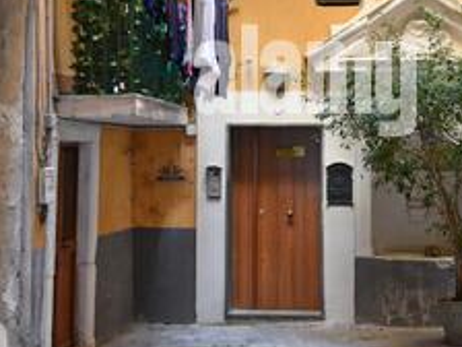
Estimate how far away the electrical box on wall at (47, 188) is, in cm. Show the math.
Opposite edges: (48, 166), (47, 206)
Real span ≈ 37.4 cm
Span in the image = √((48 − 47)² + (206 − 166)²) = 40 px
Focal length ≈ 1040 px
Distance from the camera = focal length × real span / span in the image = 1040 × 37.4 / 40 = 972.4 cm
